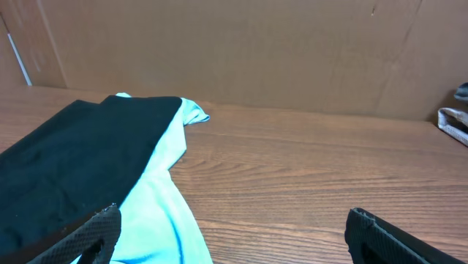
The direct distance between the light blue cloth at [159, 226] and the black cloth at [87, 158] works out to 15.9 cm.
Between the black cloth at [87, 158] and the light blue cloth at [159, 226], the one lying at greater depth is the black cloth.
